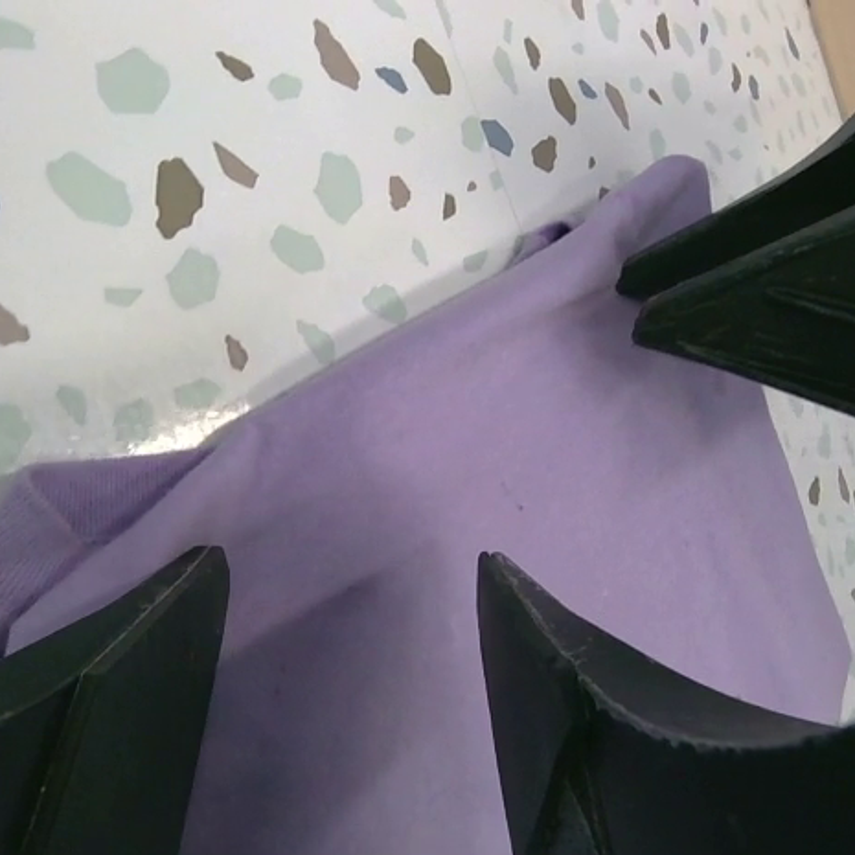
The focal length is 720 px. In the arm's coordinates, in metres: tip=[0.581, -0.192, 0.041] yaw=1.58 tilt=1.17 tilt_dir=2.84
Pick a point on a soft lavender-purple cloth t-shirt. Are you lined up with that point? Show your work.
Soft lavender-purple cloth t-shirt: pixel (510, 423)
Going straight down, the gripper lands at: (302, 569)
Offset right in the image ~ 0.068 m
Offset up in the image ~ 0.045 m
Image right, in the arm's axes = (cos(yaw), sin(yaw)) = (cos(1.58), sin(1.58)) = (-0.009, 1.000)
Image up, in the arm's axes = (-sin(yaw), cos(yaw)) = (-1.000, -0.009)
Move = offset right * image right + offset up * image up = 0.068 * (-0.009, 1.000) + 0.045 * (-1.000, -0.009) = (-0.046, 0.068) m
Target = tip + move = (0.581, -0.192) + (-0.046, 0.068) = (0.535, -0.124) m
Distance to move = sqrt((-0.046)**2 + 0.068**2) = 0.082 m
Lined up (within 0.02 m)? 0.082 >= 0.02, so no
